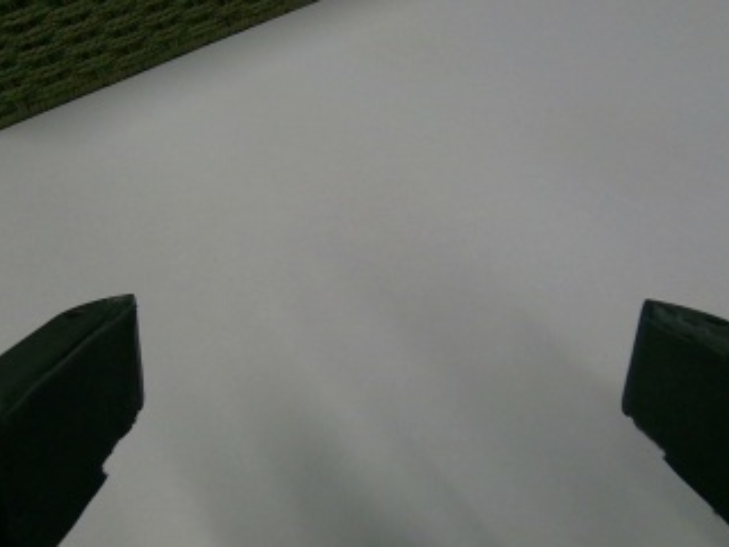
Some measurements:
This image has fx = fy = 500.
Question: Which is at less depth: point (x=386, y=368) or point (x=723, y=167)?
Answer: point (x=386, y=368)

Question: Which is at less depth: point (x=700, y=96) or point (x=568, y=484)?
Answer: point (x=568, y=484)

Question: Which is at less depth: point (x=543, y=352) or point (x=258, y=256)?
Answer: point (x=543, y=352)

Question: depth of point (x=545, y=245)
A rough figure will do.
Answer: 21 centimeters

